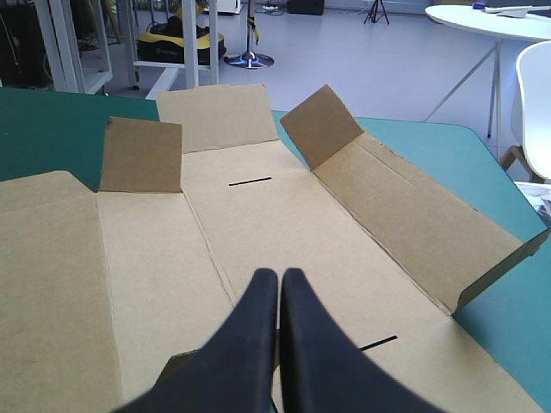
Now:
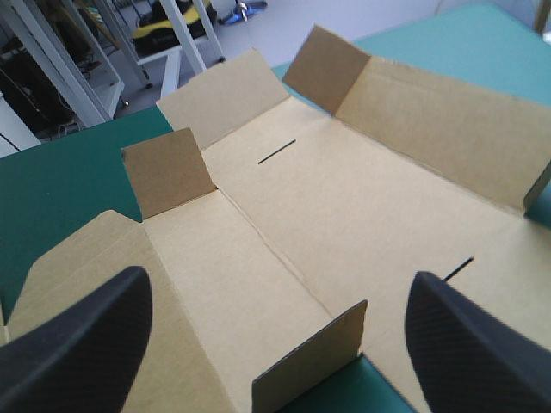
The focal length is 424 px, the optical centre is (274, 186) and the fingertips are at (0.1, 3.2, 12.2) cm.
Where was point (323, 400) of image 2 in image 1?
out of view
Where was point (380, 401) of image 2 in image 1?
out of view
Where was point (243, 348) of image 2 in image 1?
[153, 342]
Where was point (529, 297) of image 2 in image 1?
[435, 388]
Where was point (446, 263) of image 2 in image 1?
[371, 333]
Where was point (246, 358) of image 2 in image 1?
[153, 352]
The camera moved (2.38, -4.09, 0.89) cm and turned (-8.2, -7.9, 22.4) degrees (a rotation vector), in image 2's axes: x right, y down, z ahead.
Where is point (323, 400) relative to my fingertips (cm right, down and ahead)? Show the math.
In image 1: out of view, so can't triangulate
Estimated depth ≈ 30.3 cm
Right of the camera ≈ 3.5 cm
Down from the camera ≈ 15.1 cm
From the fingertips = (right, down, depth) − fingertips = (3.5, 15.1, 30.3) − (0.1, 3.2, 12.2) = (3.4, 11.9, 18.1) cm
Would closing now pinch that exact spot? no
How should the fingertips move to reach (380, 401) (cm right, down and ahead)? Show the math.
In image 1: out of view, so can't triangulate
Estimated depth ≈ 29.1 cm
Right of the camera ≈ 7.2 cm
Down from the camera ≈ 14.6 cm
From the fingertips = (right, down, depth) − fingertips = (7.2, 14.6, 29.1) − (0.1, 3.2, 12.2) = (7.1, 11.4, 16.9) cm
Would closing now pinch that exact spot? no
